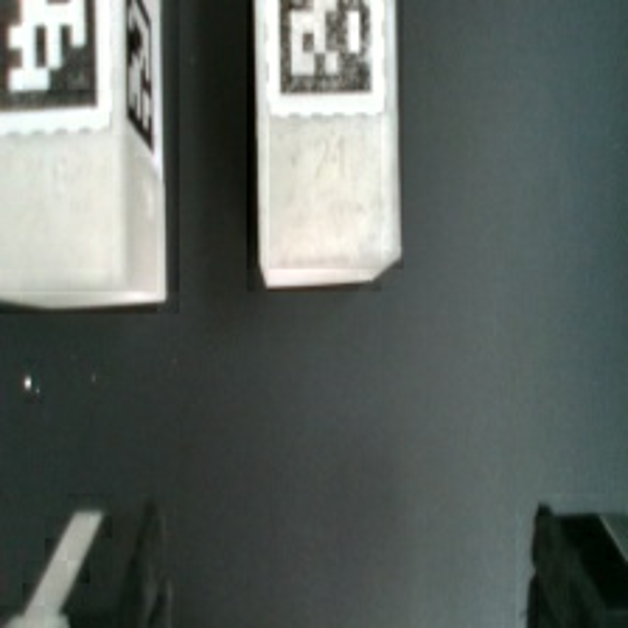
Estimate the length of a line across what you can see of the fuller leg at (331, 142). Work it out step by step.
Real span ≈ 3.0 cm
Edge pixels: (257, 144), (397, 142)
Span in pixels = √((397 - 257)² + (144 - 142)²) = 140 px
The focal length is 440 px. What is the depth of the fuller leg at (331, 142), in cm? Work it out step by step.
Distance from the camera = focal length × real span / span in pixels = 440 × 3.0 / 140 = 9.4 cm
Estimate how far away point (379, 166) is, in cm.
9.5
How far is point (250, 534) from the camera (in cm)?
12.3
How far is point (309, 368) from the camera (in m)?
0.124
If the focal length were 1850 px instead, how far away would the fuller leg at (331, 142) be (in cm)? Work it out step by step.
Distance from the camera = focal length × real span / span in pixels = 1850 × 3.0 / 140 = 39.6 cm
